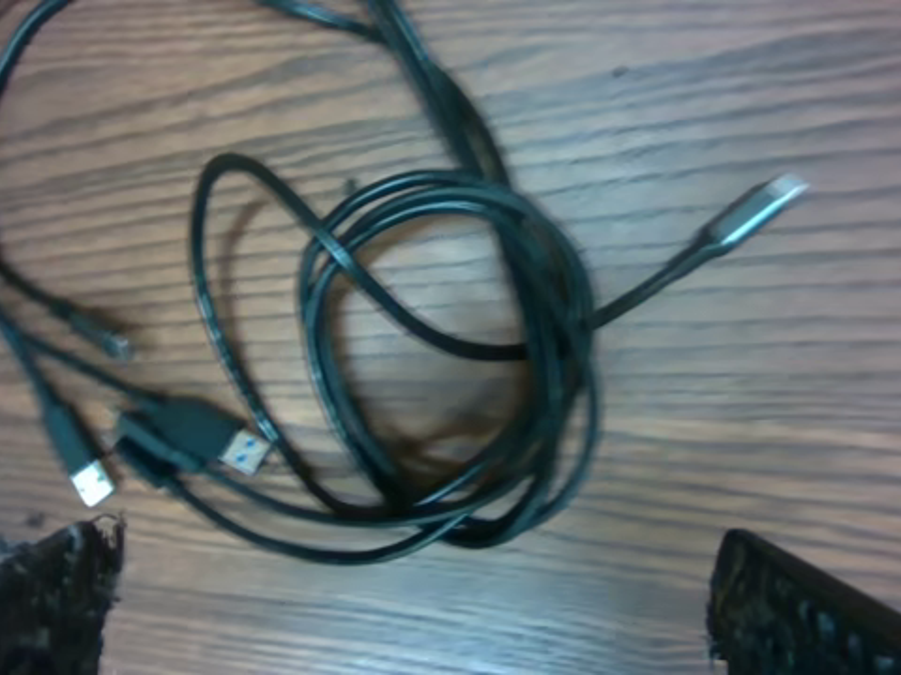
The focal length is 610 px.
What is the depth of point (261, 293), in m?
0.215
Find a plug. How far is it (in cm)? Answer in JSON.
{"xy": [76, 447], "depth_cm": 22.3}
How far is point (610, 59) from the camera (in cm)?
19.3
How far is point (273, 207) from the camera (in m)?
0.213
